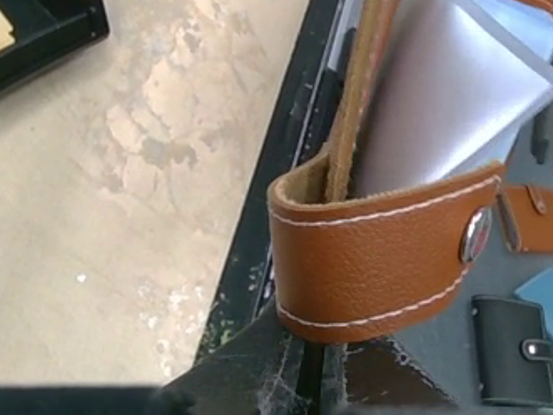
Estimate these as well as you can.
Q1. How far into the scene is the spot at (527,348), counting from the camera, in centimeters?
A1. 61.2 cm.

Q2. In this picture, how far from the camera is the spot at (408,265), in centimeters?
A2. 9.0 cm.

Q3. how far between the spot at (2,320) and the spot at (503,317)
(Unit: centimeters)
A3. 43.9 cm.

